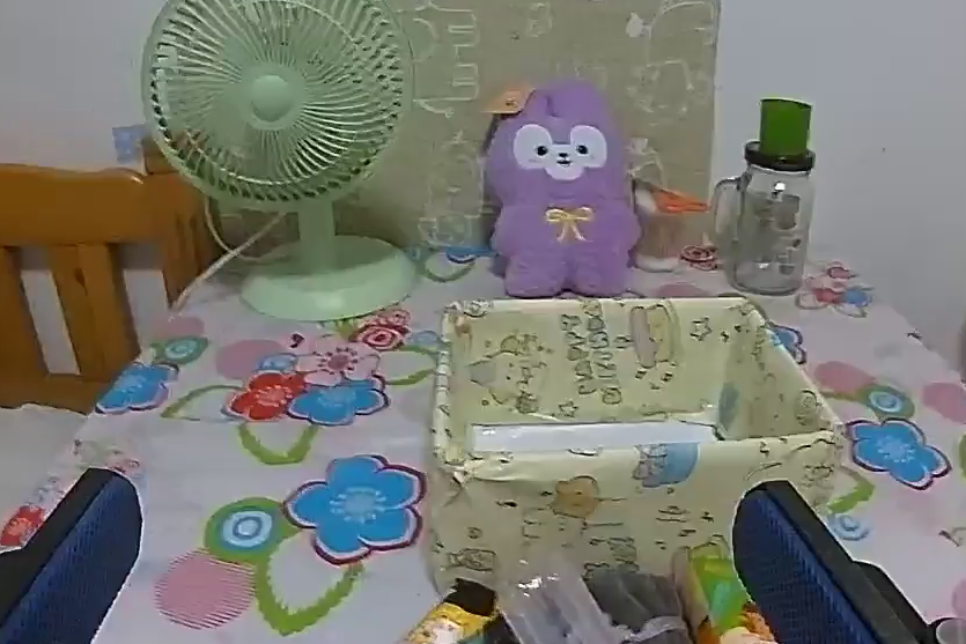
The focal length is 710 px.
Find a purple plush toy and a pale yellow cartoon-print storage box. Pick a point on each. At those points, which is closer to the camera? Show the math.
Purple plush toy: at (558, 160), depth ~ 65.9 cm
Pale yellow cartoon-print storage box: at (713, 363), depth ~ 42.9 cm
Comparison: 42.9 < 65.9
Answer: pale yellow cartoon-print storage box
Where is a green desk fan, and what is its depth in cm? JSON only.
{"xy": [275, 60], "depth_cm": 50.5}
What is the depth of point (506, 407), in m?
0.45
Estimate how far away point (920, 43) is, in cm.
67.2
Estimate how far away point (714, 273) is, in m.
0.70
